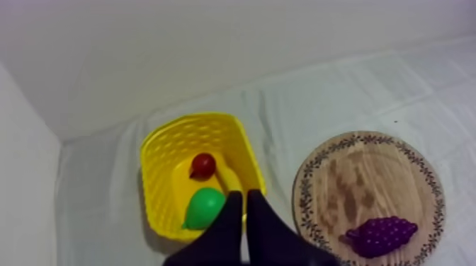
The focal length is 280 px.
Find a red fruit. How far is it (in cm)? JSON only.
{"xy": [203, 164], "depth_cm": 52.8}
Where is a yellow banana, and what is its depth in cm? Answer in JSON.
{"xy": [229, 179], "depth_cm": 53.1}
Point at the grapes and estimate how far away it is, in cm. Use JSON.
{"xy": [379, 235], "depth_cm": 40.3}
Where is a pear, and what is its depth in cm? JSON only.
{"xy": [205, 207], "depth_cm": 44.8}
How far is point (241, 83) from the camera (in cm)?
69.9
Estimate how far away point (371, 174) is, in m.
0.500
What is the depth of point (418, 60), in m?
0.688
